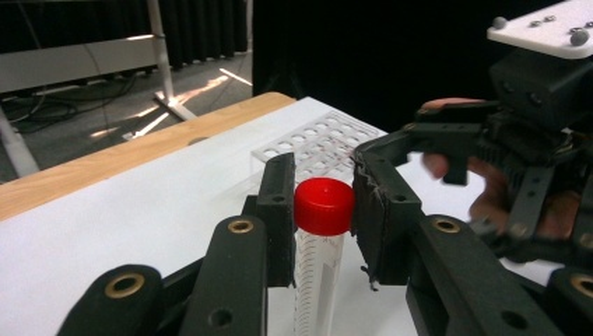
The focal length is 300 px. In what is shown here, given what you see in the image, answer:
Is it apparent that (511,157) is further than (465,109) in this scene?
No

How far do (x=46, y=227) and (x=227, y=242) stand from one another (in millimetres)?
357

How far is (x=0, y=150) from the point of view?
134.5 cm

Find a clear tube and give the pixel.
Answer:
(318,279)

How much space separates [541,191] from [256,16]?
1460mm

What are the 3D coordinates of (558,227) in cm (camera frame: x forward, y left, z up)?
(15.2, -13.2, -3.0)

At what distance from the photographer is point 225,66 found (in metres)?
2.360

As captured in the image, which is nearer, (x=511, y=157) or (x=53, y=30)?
(x=511, y=157)

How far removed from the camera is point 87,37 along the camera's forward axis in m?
1.709

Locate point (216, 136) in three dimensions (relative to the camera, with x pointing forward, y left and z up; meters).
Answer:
(0.485, 0.128, 0.051)

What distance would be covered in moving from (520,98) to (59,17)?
2.068 metres

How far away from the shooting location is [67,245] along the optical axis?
0.302 metres

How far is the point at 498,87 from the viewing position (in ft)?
0.606

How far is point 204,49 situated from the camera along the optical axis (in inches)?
90.90

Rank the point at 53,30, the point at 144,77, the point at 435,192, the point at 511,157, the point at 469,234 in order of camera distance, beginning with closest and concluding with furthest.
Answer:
the point at 469,234 → the point at 511,157 → the point at 435,192 → the point at 53,30 → the point at 144,77

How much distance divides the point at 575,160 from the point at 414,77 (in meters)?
0.914

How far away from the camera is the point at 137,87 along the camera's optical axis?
1.941m

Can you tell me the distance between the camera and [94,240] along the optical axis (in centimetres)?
31.1
